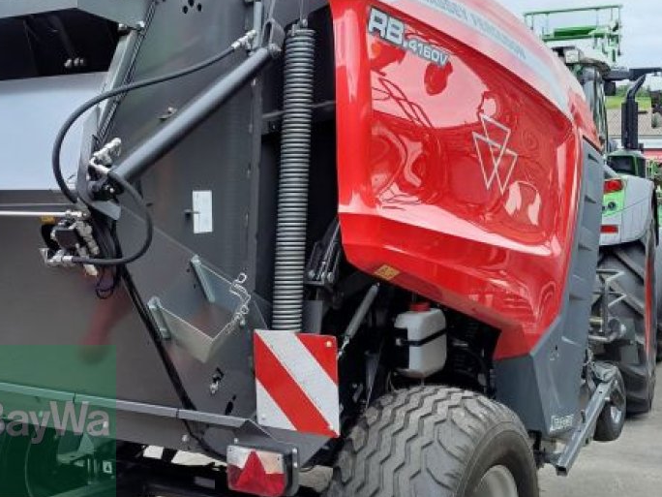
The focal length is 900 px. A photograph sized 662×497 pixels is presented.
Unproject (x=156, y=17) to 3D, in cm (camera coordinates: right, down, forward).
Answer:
(-45, -59, 230)

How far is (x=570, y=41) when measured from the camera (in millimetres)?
6261

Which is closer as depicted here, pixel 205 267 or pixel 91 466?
pixel 205 267

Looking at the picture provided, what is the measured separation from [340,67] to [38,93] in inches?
32.0

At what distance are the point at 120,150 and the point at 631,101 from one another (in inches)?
204

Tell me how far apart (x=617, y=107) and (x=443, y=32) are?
6.82m

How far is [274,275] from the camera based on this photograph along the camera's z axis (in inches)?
105

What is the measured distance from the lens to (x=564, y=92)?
11.9ft

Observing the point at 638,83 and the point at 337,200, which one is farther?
the point at 638,83

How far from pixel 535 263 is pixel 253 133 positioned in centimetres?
124

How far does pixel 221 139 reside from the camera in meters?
2.50

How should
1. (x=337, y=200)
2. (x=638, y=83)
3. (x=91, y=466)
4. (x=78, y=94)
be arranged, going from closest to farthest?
(x=78, y=94), (x=337, y=200), (x=91, y=466), (x=638, y=83)

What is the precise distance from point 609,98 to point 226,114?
4.89 metres

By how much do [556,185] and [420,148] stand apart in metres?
1.02

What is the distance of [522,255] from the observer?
314cm

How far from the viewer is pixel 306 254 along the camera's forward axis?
2749mm

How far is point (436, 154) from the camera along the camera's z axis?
8.86 ft

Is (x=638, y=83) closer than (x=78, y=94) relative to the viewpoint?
No

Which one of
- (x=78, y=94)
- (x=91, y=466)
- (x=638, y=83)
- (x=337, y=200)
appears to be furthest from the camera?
(x=638, y=83)

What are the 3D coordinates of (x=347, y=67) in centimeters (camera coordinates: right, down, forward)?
(5, -49, 245)

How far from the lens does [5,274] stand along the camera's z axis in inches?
98.3

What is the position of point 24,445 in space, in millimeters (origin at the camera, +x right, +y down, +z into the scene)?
(-1187, 761, 3499)

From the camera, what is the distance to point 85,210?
6.93 feet
